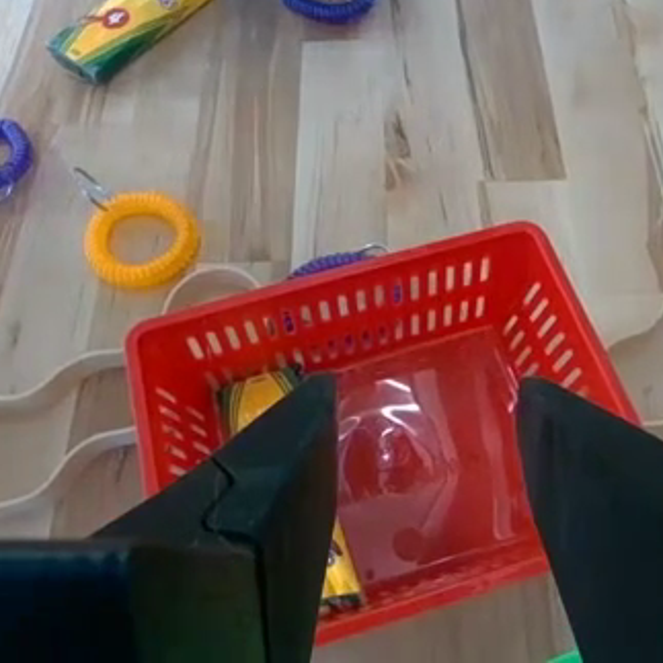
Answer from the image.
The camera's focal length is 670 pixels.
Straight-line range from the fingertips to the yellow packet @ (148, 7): 34.1 cm.
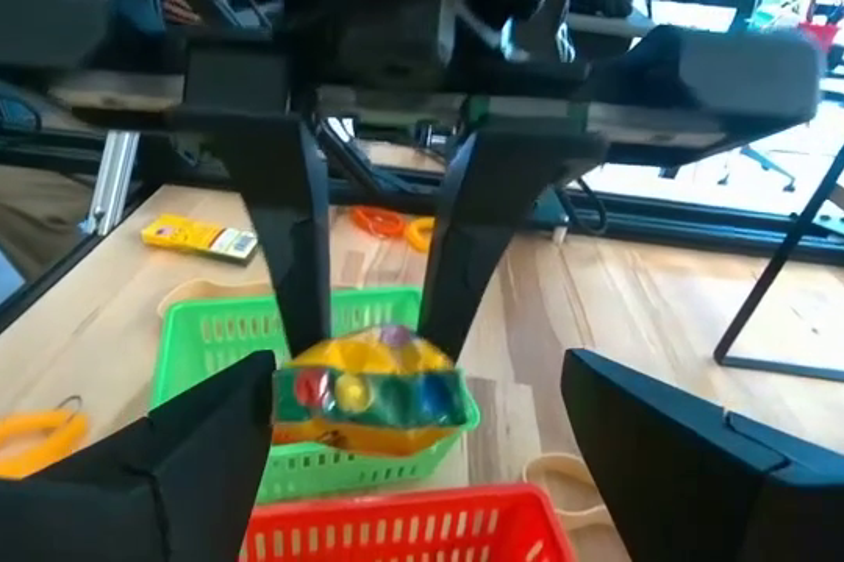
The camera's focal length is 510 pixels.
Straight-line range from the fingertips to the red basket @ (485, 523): 14.3 cm.
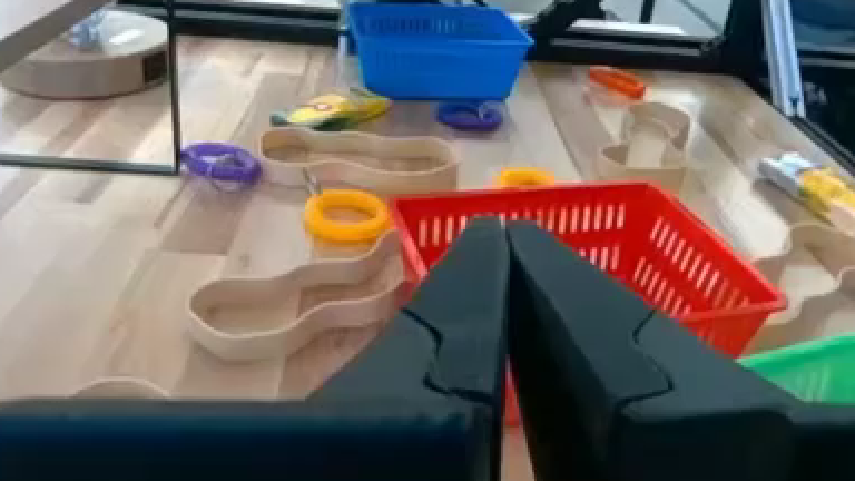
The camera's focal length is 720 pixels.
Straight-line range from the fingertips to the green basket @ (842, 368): 26.5 cm.
